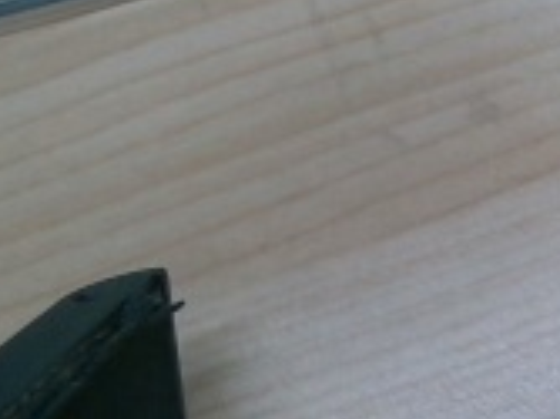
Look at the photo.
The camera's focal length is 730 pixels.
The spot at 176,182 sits 12.2 cm from the camera.
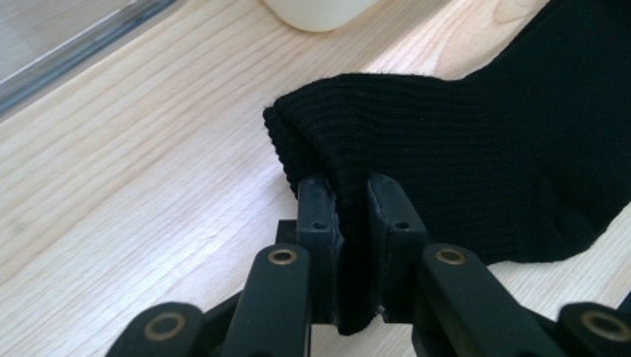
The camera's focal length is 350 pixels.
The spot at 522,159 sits 16.1 cm from the camera.
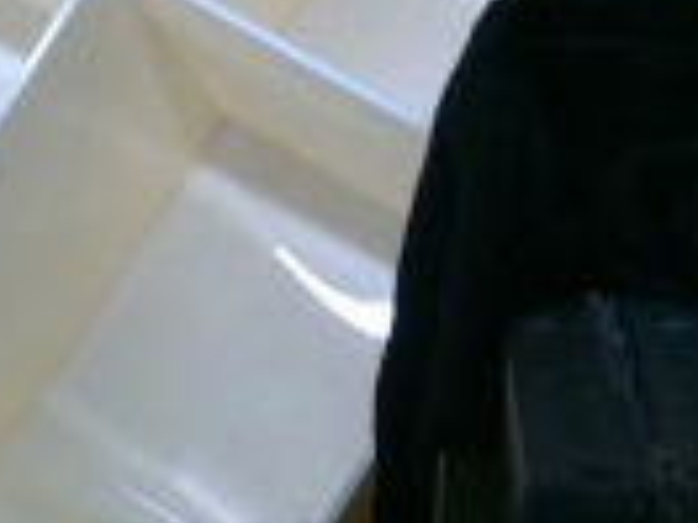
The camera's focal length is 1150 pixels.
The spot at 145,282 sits 17.6 cm from the camera.
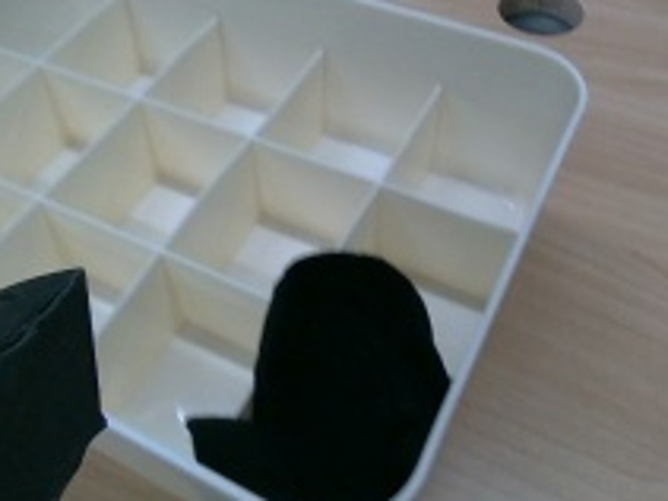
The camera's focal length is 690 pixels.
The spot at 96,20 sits 33.4 cm from the camera.
